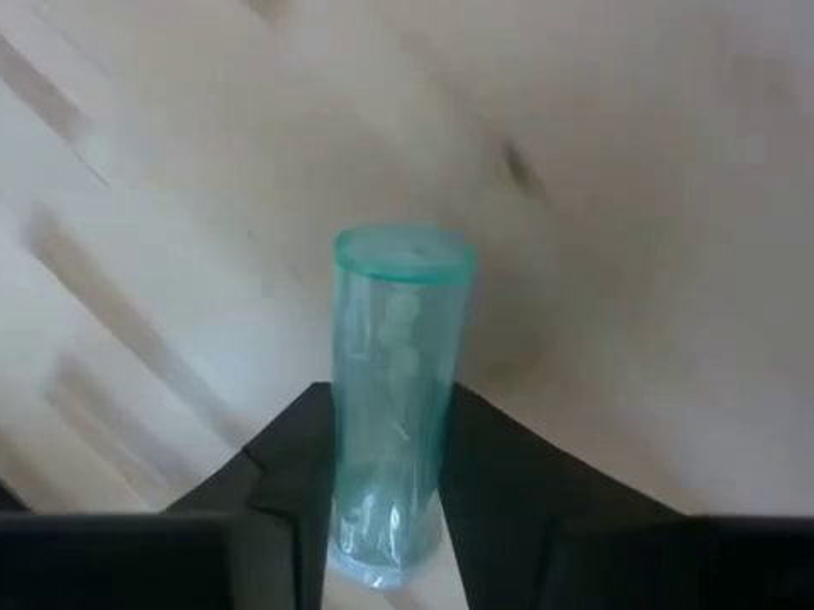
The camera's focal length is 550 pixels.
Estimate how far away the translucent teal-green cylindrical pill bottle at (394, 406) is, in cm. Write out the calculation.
Physical span ≈ 1.9 cm
Edges: (334, 405), (446, 407)
Span in the image = √((446 - 334)² + (407 - 405)²) = 112 px
Depth = focal length · physical span / span in the image = 550 · 1.9 / 112 = 9.3 cm
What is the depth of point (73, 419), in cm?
16.5
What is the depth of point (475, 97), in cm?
9.3
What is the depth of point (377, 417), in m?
0.09
